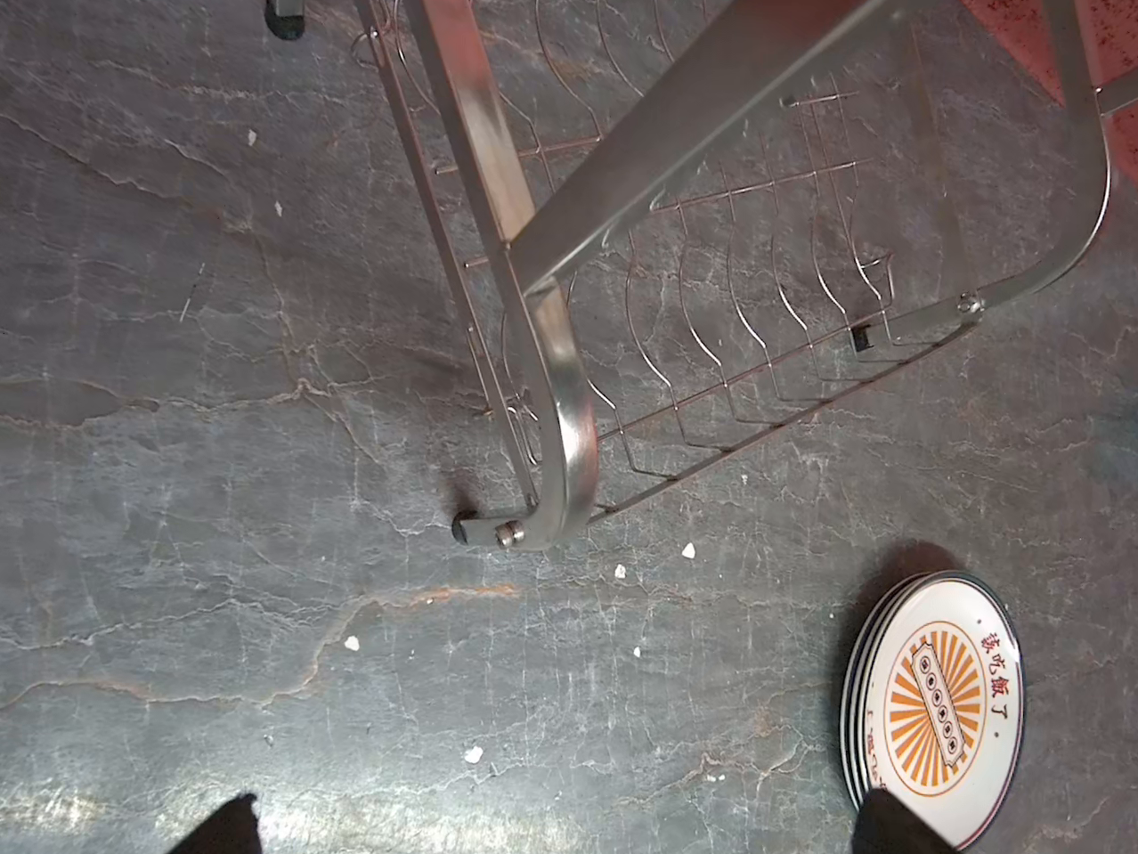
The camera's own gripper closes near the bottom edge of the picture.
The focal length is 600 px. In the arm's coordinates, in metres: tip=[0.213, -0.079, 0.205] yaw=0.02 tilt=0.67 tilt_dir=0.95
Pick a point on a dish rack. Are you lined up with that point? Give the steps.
Dish rack: pixel (697, 294)
Where the gripper would land if lowered vertically: (361, 632)
Gap right in the picture ≈ 0.191 m
Gap up in the picture ≈ 0.174 m
Picture right, in the arm's axes = (cos(yaw), sin(yaw)) = (cos(0.02), sin(0.02)) = (1.000, 0.020)
Picture up, in the arm's axes = (-sin(yaw), cos(yaw)) = (-0.020, 1.000)
Move = gap right × picture right + gap up × picture up = 0.191 × (1.000, 0.020) + 0.174 × (-0.020, 1.000) = (0.188, 0.178) m
New position = tip + move = (0.213, -0.079) + (0.188, 0.178) = (0.401, 0.099) m
Length of the move = √(0.188² + 0.178²) = 0.259 m
Lined up (within 0.02 m)? 0.259 ≥ 0.02, so no
